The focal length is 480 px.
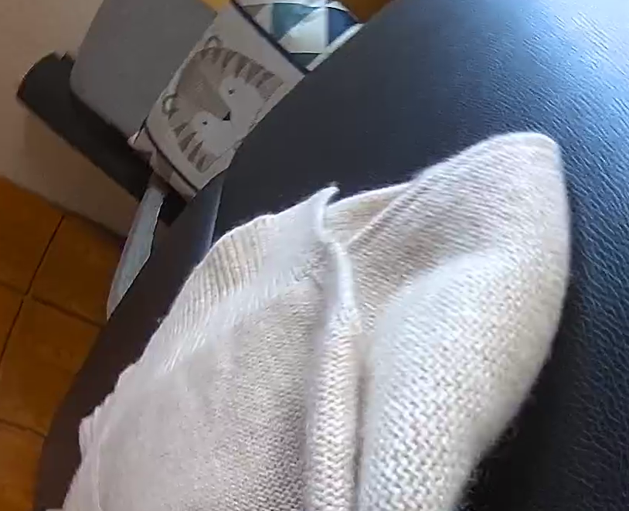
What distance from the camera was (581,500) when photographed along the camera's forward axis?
88 mm

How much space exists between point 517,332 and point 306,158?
239 mm

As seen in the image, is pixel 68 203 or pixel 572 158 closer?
pixel 572 158

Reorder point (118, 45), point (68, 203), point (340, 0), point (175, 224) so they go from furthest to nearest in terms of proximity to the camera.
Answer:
point (68, 203) → point (118, 45) → point (340, 0) → point (175, 224)

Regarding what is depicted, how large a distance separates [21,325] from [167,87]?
749 mm

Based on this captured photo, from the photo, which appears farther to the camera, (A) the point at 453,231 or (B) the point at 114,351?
(B) the point at 114,351

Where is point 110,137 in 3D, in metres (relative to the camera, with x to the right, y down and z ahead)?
(-0.507, -0.316, 1.098)

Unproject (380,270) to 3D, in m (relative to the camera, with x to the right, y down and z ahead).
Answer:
(0.021, 0.005, 0.155)

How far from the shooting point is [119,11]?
2.851ft

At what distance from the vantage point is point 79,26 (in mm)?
1059

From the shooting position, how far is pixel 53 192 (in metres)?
1.423

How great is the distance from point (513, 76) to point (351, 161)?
0.341 feet

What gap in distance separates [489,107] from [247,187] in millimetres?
230

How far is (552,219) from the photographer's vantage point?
12.2 centimetres

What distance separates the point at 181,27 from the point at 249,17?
19.9cm

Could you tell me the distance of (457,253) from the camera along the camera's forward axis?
0.133 meters

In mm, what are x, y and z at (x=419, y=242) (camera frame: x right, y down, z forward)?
(32, -5, 147)

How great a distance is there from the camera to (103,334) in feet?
2.110

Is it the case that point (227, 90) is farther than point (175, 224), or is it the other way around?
point (227, 90)

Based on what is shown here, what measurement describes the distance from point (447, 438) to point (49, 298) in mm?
1406

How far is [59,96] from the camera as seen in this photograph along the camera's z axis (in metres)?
1.047

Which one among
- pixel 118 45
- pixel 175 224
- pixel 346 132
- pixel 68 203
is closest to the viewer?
pixel 346 132

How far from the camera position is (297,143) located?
1.144 feet
